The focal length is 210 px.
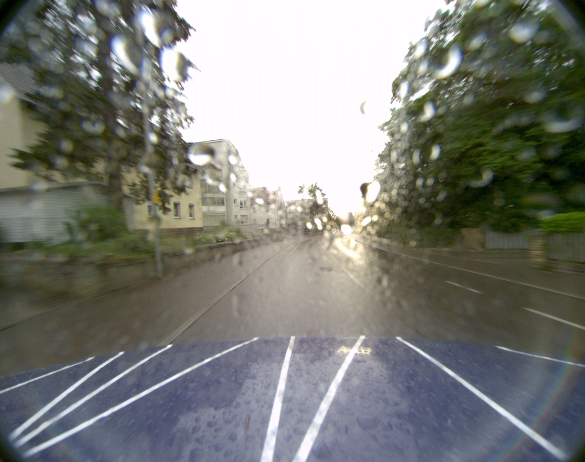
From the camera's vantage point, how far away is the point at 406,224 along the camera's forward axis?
15.3 m

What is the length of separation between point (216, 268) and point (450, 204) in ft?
46.9

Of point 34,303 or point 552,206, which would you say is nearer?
point 34,303

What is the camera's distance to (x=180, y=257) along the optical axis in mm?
7712

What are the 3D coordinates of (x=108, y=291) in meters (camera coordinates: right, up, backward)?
(-4.35, -1.36, -4.83)

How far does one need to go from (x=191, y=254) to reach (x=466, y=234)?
15.3 metres

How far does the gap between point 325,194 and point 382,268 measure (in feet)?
147

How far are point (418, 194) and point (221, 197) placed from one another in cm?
2635

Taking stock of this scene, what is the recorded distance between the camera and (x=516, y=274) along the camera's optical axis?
21.3ft

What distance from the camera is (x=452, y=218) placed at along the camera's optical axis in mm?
13218

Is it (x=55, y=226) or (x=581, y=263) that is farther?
(x=55, y=226)

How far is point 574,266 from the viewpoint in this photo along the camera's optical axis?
18.6 ft

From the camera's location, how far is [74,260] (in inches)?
185

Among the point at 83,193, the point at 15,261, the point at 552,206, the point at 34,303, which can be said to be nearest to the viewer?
the point at 34,303

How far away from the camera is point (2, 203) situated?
616 cm

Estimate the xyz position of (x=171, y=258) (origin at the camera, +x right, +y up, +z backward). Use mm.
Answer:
(-4247, -865, -7161)

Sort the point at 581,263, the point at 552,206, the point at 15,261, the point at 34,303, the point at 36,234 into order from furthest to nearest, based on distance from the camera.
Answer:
the point at 552,206 > the point at 36,234 > the point at 581,263 > the point at 15,261 > the point at 34,303

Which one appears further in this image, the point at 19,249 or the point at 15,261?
the point at 19,249

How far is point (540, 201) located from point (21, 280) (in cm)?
1935

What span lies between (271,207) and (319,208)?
42.3ft

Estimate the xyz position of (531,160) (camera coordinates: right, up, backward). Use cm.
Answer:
(1007, 308, -869)

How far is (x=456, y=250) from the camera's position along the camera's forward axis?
1240 cm

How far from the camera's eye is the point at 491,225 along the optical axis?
439 inches
